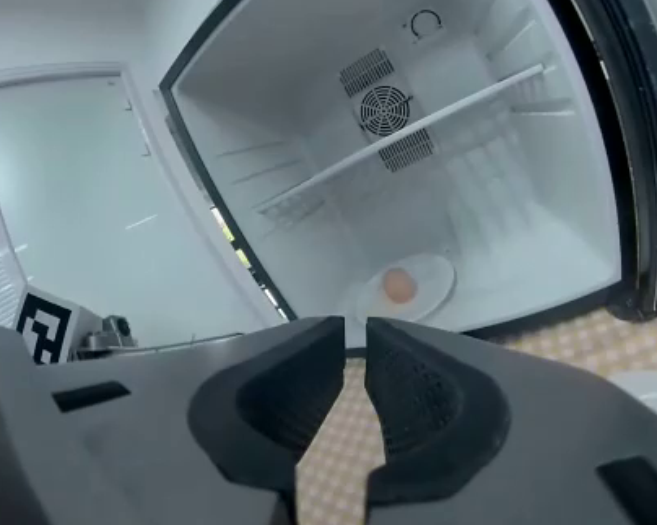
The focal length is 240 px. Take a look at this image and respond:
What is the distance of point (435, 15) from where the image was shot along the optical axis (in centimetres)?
22.1

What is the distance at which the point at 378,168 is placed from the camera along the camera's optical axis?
399 mm

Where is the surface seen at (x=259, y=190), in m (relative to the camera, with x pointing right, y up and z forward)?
(-0.100, 0.098, 0.335)

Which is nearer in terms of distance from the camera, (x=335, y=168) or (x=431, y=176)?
(x=335, y=168)

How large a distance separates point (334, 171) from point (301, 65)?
0.743 ft

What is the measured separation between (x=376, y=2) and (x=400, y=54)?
0.302 feet

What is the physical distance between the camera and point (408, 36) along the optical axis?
0.255m

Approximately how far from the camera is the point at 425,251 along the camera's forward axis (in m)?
0.437

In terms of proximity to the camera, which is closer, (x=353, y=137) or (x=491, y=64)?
(x=491, y=64)

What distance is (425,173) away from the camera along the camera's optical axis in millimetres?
368

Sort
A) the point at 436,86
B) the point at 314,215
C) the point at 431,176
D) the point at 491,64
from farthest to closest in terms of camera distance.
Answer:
the point at 314,215 → the point at 431,176 → the point at 436,86 → the point at 491,64

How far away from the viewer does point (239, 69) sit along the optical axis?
0.254 meters

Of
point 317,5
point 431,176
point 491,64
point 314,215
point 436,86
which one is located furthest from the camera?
point 314,215

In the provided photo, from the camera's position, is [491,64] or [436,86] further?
[436,86]

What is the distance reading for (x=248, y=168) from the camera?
12.77 inches

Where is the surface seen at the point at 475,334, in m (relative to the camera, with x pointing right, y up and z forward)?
(0.161, -0.087, 0.253)

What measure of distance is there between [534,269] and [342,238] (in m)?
0.321

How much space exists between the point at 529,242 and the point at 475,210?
0.375 ft

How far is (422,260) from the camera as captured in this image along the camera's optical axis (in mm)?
378

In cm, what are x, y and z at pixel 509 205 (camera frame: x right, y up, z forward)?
(29.6, 8.0, 33.2)

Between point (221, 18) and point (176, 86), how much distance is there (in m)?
0.113

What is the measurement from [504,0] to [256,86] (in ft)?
1.136

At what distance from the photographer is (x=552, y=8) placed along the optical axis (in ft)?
0.226
